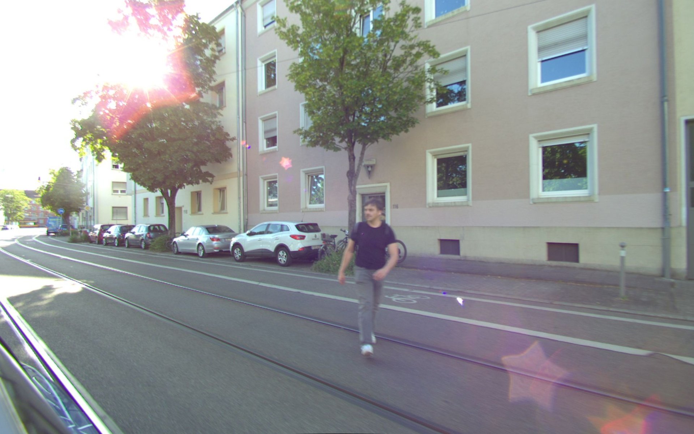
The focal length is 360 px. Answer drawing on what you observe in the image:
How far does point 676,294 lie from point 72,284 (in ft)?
45.5

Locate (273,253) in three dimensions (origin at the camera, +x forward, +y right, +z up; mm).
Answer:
(12956, -2463, -1312)

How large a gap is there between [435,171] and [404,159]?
130 cm

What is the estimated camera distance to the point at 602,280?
865 cm

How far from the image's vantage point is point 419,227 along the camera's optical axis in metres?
13.1

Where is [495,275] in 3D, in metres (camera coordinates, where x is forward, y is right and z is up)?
(9.61, 4.10, -1.55)

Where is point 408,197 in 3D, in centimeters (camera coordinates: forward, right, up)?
(1337, 250, 66)

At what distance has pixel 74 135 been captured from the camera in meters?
18.3

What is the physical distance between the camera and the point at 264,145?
64.9 ft

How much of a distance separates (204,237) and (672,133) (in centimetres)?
1632

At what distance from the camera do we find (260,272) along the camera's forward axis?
1208cm

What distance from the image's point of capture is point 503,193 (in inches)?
438

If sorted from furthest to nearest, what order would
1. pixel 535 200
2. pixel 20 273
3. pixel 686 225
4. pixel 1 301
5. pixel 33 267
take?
pixel 33 267, pixel 20 273, pixel 535 200, pixel 686 225, pixel 1 301

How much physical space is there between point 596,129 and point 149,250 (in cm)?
2394

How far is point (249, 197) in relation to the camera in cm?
2025

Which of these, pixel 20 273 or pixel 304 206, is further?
pixel 304 206

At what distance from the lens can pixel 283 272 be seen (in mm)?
12156

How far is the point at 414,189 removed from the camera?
43.4 ft

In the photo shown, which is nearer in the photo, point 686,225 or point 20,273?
point 686,225

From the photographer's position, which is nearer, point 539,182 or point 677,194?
point 677,194

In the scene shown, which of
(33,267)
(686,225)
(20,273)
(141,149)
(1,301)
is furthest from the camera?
(141,149)

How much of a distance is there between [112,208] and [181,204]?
27683 millimetres

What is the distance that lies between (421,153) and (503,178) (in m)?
3.05
